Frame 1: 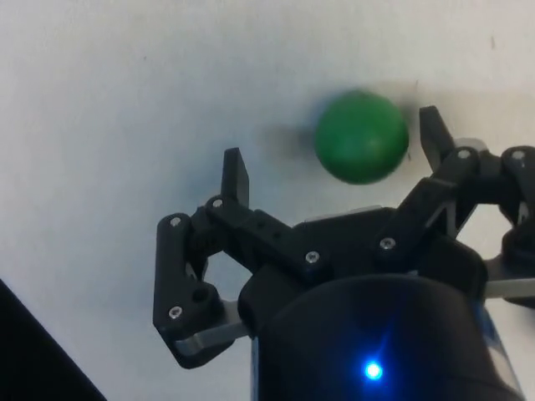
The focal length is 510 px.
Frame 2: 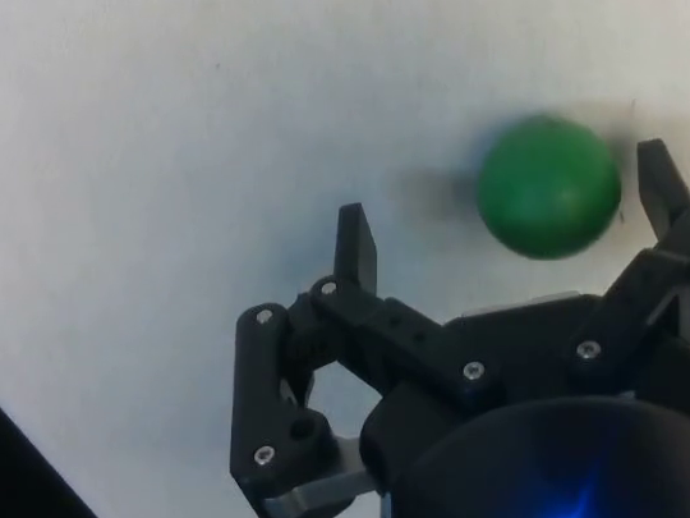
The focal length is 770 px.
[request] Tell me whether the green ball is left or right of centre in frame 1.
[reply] right
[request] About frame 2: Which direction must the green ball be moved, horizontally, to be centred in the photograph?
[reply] left
